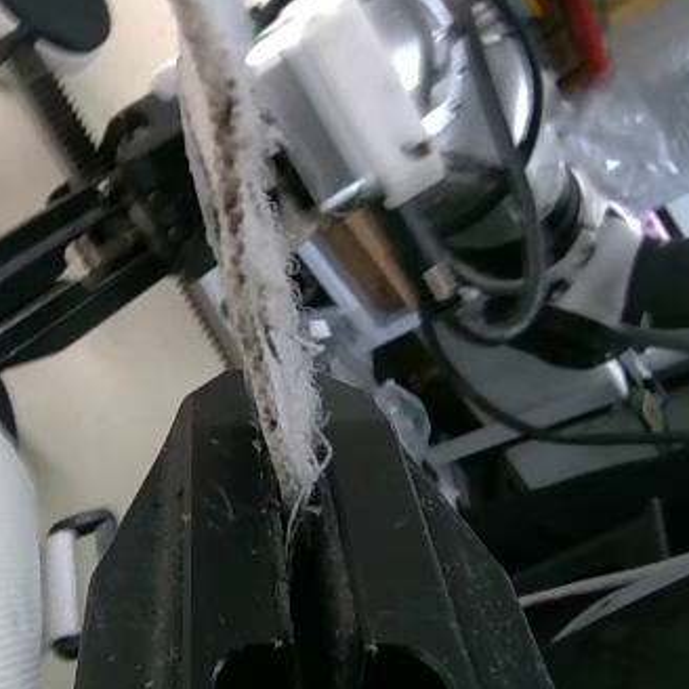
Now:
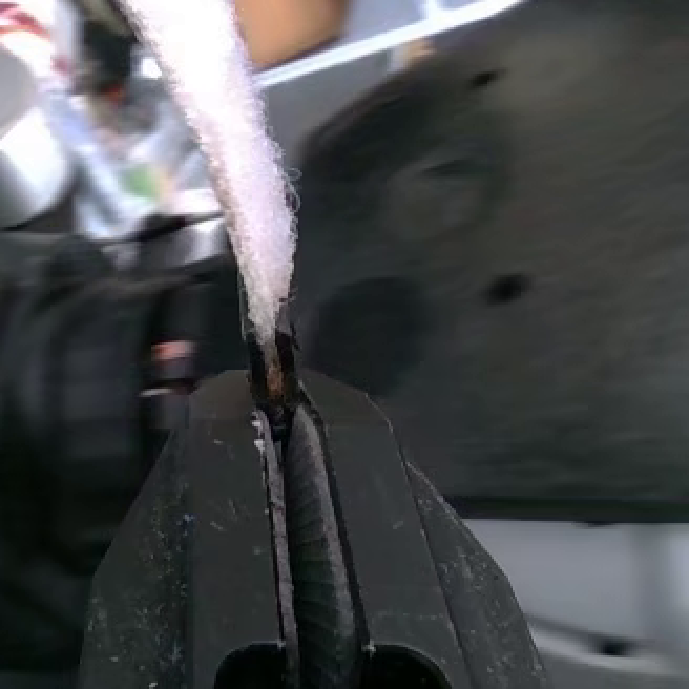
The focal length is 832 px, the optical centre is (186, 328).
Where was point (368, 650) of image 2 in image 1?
on the gripper
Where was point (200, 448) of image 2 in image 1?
on the gripper
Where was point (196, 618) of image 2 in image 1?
on the gripper
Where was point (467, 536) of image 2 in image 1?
on the gripper
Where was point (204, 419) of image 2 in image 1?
on the gripper
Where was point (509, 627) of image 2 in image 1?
on the gripper
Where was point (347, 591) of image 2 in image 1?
on the gripper
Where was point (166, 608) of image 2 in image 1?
on the gripper
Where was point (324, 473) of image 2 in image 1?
on the gripper
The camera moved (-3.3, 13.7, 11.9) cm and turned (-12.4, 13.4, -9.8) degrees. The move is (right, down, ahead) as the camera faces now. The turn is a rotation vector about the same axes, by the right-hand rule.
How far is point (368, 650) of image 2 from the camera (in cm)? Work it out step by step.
In image 1: it moves with the camera, so can't triangulate
Estimated depth ≈ 5.9 cm
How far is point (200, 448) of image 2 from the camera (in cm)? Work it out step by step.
In image 1: it moves with the camera, so can't triangulate
Estimated depth ≈ 7.8 cm
